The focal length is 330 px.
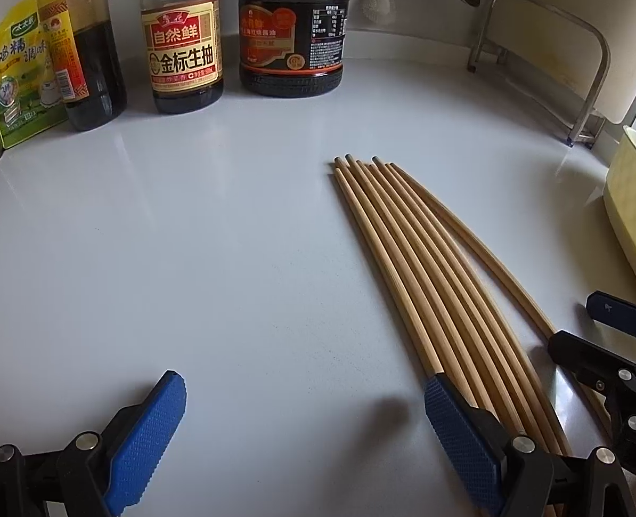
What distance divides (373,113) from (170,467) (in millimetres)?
287

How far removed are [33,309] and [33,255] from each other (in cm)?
4.5

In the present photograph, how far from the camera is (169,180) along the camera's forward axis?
19.1 centimetres

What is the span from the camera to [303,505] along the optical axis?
0.299ft

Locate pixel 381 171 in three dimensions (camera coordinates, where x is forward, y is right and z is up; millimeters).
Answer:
(205, 41, 57)

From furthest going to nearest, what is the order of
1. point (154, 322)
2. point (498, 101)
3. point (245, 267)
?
point (498, 101)
point (245, 267)
point (154, 322)

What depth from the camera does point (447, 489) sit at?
9.5 cm

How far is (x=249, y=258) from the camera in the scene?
15.6 centimetres

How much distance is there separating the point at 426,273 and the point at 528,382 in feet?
0.244

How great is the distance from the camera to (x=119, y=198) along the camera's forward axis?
180 mm

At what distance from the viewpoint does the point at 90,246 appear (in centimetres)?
15.4

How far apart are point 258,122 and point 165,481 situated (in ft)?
0.796

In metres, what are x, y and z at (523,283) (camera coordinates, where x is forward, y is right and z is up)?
(0.162, 0.119, -0.012)

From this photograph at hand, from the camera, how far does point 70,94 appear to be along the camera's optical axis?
20.1cm

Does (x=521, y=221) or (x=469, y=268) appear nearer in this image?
(x=469, y=268)

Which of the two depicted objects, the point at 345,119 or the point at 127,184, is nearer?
the point at 127,184

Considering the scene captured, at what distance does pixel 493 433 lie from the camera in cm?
7.2

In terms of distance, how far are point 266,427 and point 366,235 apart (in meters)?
0.104

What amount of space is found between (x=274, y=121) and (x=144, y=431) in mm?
233

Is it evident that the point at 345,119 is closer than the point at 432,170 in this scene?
No

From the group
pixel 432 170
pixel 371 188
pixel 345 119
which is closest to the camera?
pixel 371 188

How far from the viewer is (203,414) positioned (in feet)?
0.357

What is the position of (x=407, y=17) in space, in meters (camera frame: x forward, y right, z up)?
(0.352, 0.126, 0.338)
